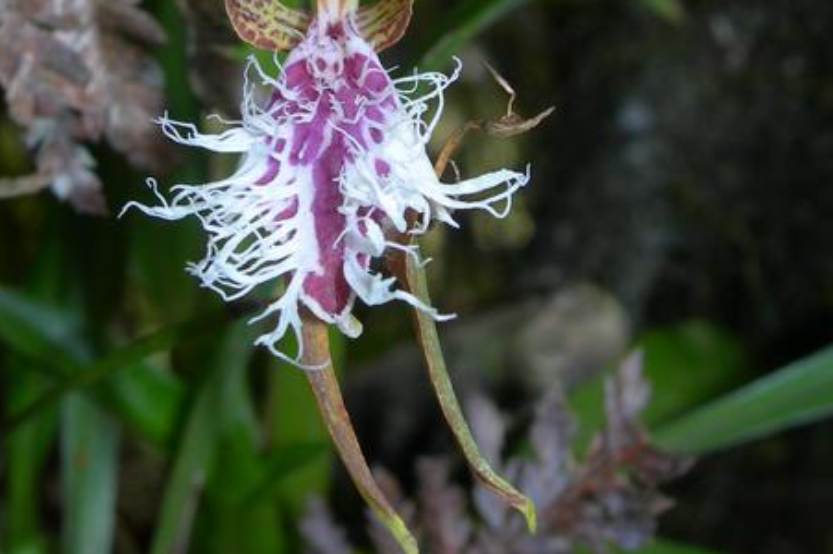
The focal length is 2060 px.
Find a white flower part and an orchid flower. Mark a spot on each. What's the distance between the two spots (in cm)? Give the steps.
White flower part: at (324, 183), depth ~ 16.3 cm
Orchid flower: at (329, 104), depth ~ 16.4 cm
Offset across the image ~ 0.6 cm
Depth offset = 16.4 - 16.3 = 0.1 cm
Distance = sqrt(offset across the image**2 + depth offset**2) = sqrt(0.6**2 + 0.1**2) = 0.6 cm
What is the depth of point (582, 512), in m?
0.193
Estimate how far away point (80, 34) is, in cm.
18.4
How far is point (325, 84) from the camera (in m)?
0.165
